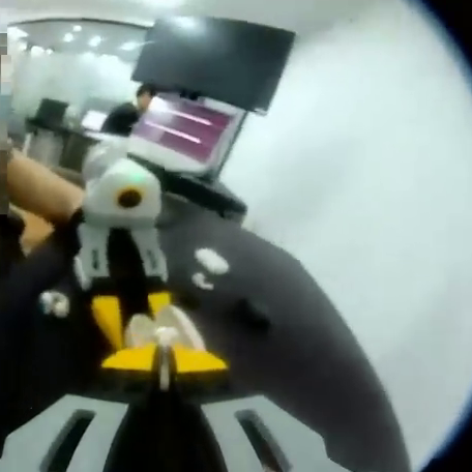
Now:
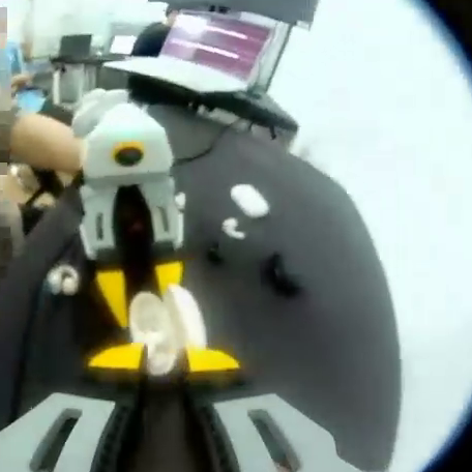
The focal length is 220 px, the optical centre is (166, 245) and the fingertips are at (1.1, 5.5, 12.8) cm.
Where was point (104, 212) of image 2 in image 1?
[99, 248]
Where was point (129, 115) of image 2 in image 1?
[134, 166]
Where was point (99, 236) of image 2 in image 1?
[95, 267]
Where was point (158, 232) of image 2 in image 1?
[148, 269]
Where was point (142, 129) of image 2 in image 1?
[144, 177]
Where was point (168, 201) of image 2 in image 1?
[154, 246]
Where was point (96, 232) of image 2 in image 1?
[92, 263]
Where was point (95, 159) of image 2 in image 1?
[101, 198]
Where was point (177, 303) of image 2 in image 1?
[178, 318]
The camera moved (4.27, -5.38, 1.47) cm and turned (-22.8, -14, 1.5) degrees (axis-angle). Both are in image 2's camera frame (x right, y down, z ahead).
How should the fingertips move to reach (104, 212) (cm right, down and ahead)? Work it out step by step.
Same point in image 1: (99, 248)
Lens distortion: small
Corrected for the turn = (99, 248) rotated by (22.8, 14, -1.5) degrees = (151, 159)
Parallax in y = 159 − 212 = -53 px
Pixels from centre = 159 − 245 = -86 px
Depth = (focal length × move down − pixels from centre × move ahead) ÷ parallax = (220 × (-5.38) − (-86) × 1.47) ÷ (-53) = (-1183.6 − (-126.42)) ÷ (-53) = -1057.18 ÷ (-53) = 19.9 cm
Right of the camera ≈ -5.8 cm
Down from the camera ≈ -3.1 cm
From the fingertips = (right, down, depth) − fingertips = (-5.8, -3.1, 19.9) − (1.1, 5.5, 12.8) = (-6.9, -8.6, 7.1) cm
Between the fingers? no
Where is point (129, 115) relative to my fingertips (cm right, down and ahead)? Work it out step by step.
Same point in image 1: (134, 166)
Lens distortion: too large to triangulate
Estimated depth ≈ 14.9 cm
Right of the camera ≈ -2.8 cm
Down from the camera ≈ -10.2 cm
From the fingertips = (right, down, depth) − fingertips = (-2.8, -10.2, 14.9) − (1.1, 5.5, 12.8) = (-3.9, -15.7, 2.1) cm
Between the fingers? no
